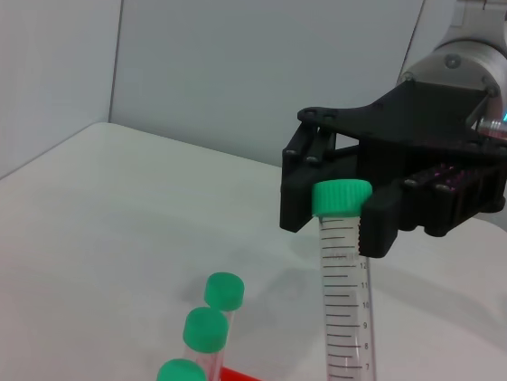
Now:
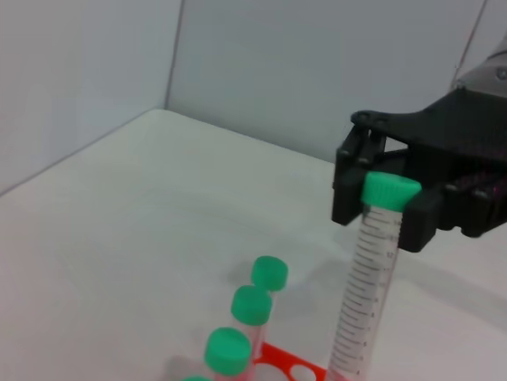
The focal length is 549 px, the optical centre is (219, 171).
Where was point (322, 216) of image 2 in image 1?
[274, 224]
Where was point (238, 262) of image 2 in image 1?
[192, 279]
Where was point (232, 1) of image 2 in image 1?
[173, 7]
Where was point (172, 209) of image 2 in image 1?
[119, 227]
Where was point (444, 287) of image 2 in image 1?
[403, 289]
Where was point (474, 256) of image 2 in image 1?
[430, 255]
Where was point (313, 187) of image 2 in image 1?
[266, 195]
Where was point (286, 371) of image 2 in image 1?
out of view
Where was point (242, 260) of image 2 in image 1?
[196, 276]
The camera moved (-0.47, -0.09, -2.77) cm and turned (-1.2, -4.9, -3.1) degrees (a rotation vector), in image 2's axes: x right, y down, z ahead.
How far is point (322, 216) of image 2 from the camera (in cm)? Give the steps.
Match in image 1: (274, 224)
Lens distortion: small
Without the rotation = (274, 224) rotated by (1.2, 4.9, 3.1) degrees = (319, 217)
Disparity in x = 319 - 322 = -3 px, too small to triangulate
Estimated depth ~ 63.2 cm
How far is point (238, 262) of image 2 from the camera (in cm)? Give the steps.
Match in image 1: (192, 279)
Lens distortion: small
Without the rotation = (192, 279) rotated by (1.2, 4.9, 3.1) degrees = (234, 267)
Disparity in y = 267 - 262 = 5 px, too small to triangulate
Estimated depth ~ 51.5 cm
